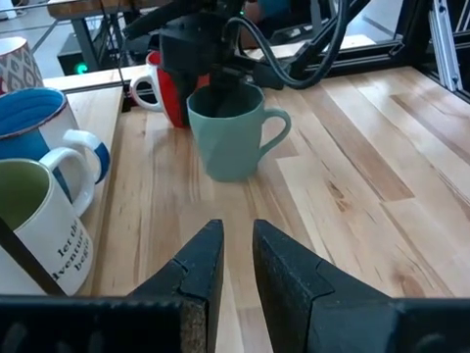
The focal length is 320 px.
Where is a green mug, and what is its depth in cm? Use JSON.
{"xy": [233, 133], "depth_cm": 33.6}
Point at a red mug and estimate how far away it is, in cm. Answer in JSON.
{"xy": [169, 104], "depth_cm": 46.5}
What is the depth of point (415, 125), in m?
0.448
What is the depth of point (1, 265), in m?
0.181
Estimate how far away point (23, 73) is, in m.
0.407
